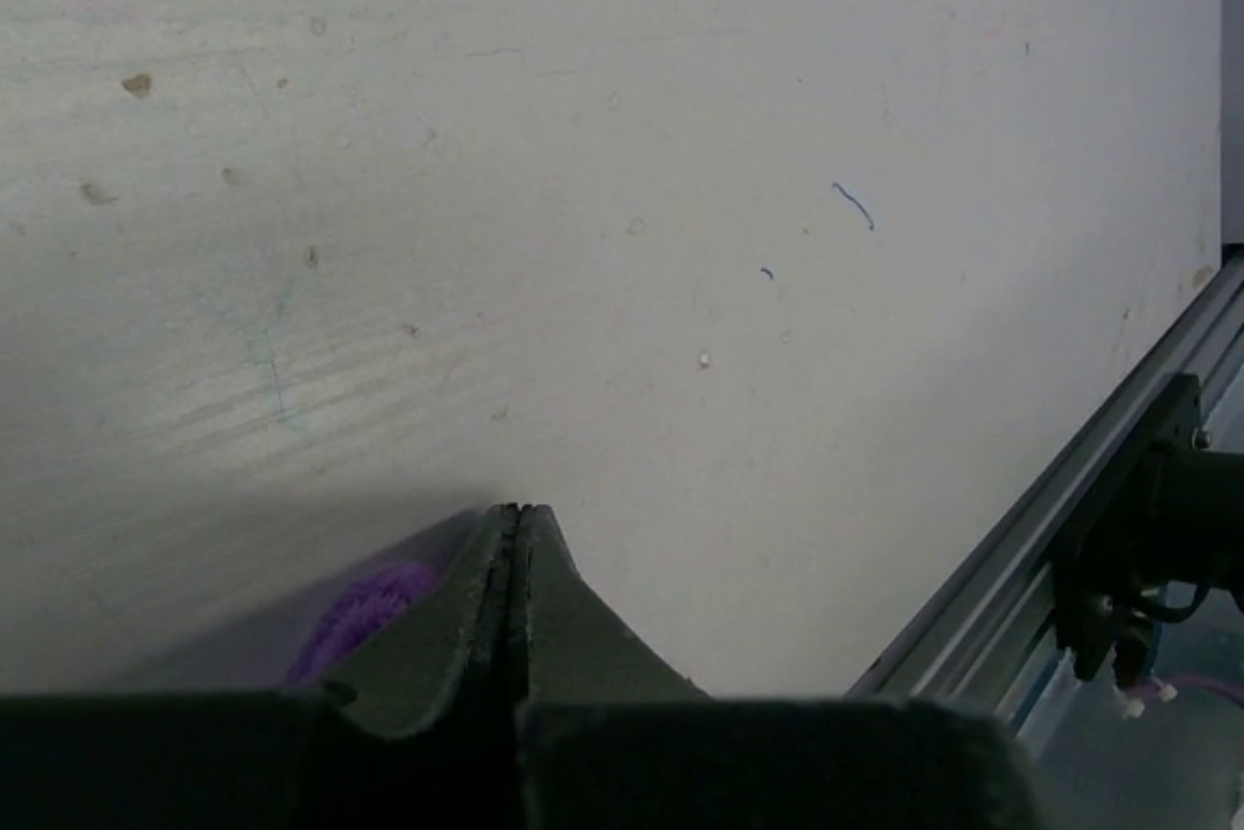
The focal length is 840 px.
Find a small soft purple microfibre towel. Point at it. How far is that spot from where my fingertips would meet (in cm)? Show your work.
Where the fingertips would meet: at (521, 518), depth ~ 14.8 cm
Small soft purple microfibre towel: at (378, 598), depth ~ 13.3 cm
Forward = object depth - fingertip depth = 13.3 - 14.8 = -1.5 cm
Right of the fingertips ~ -2.2 cm
Down from the fingertips ~ 1.0 cm
Distance = sqrt(forward**2 + right**2 + down**2) = sqrt((-1.5)**2 + (-2.2)**2 + 1.0**2) = 2.8 cm
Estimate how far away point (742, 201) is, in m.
0.194
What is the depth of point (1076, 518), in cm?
34.9
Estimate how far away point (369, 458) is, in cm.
13.4
